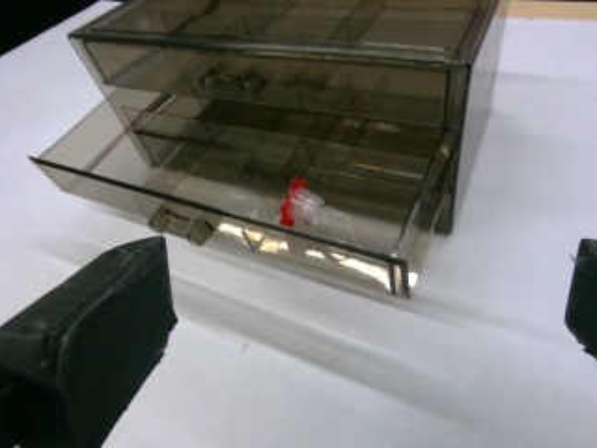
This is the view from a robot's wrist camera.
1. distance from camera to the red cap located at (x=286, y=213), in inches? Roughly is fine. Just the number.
8
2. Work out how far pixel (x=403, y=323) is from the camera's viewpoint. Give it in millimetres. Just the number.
197
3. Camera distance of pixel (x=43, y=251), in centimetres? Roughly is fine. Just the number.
29
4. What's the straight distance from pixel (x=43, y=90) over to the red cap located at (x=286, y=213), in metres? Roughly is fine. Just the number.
0.40
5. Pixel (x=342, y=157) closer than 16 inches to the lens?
Yes.
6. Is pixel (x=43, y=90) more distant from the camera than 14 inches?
Yes.
